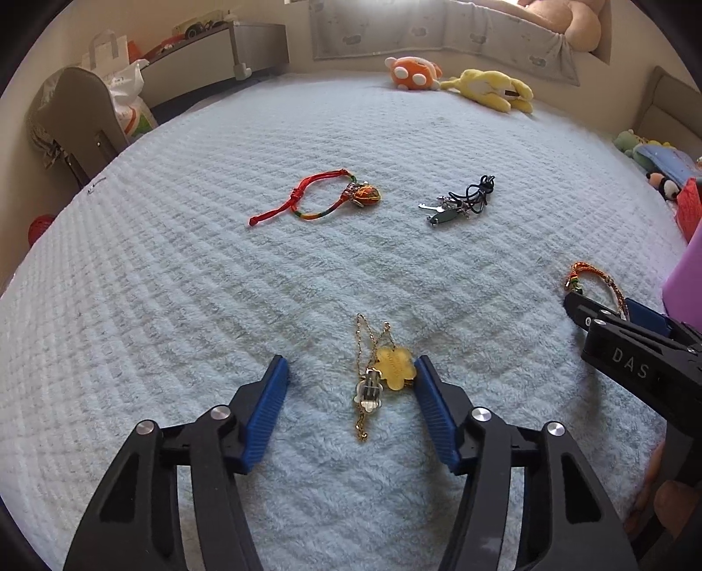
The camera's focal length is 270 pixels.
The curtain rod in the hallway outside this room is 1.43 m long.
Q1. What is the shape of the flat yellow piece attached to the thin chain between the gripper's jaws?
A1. A flower

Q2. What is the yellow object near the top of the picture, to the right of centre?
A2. A plush toy

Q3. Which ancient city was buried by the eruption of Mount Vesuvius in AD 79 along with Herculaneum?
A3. Pompeii

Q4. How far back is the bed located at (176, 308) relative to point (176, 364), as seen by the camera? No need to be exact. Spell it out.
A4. twenty-three millimetres

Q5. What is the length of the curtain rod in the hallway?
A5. 1.43 m

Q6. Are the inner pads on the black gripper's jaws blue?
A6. Yes, they are blue.

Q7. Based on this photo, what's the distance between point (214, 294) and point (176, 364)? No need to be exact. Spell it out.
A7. forty-eight millimetres

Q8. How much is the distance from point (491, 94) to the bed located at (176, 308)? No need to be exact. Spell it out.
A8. seven hundred thirty-three millimetres

